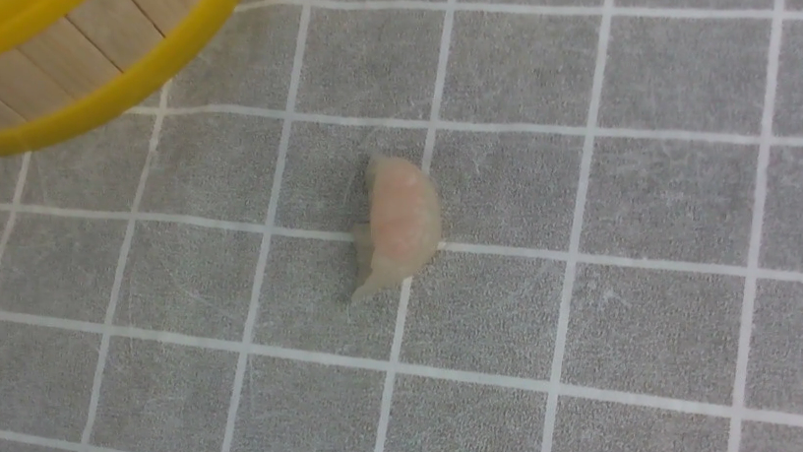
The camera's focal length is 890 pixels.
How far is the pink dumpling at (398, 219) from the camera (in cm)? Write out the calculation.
Real span: about 3.9 cm
Opposite edges: (396, 287), (400, 158)
Span in the image = sqrt((400 - 396)^2 + (287 - 158)^2) = 129 px
Distance from the camera = focal length * real span / span in the image = 890 * 3.9 / 129 = 26.9 cm
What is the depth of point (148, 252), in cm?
29.9
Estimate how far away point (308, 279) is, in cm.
28.3
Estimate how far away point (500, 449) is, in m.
0.258
